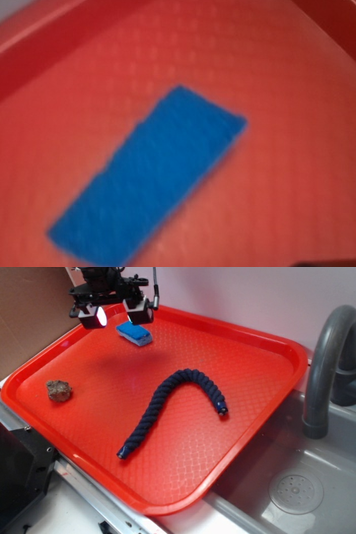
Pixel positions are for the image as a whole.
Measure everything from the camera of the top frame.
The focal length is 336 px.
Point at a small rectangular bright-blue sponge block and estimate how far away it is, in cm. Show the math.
Location: (147, 176)
Edges: (77, 258), (212, 104)
Size in pixels = sqrt((212 - 77)**2 + (258 - 104)**2) = 205 px
True size ~ 7.2 cm
Depth = focal length * true size / size in pixels = 336 * 7.2 / 205 = 11.8 cm
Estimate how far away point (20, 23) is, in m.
0.129
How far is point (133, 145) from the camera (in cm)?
11.9
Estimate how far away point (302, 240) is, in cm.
12.7
